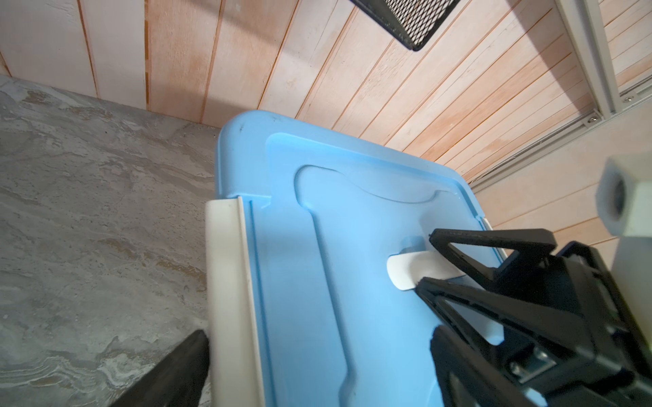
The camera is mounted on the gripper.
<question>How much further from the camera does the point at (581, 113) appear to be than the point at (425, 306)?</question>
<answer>42.1 cm</answer>
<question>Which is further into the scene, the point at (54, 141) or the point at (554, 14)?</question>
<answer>the point at (554, 14)</answer>
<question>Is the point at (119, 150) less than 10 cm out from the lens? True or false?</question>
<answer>false</answer>
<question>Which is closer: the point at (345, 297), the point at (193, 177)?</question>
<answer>the point at (345, 297)</answer>
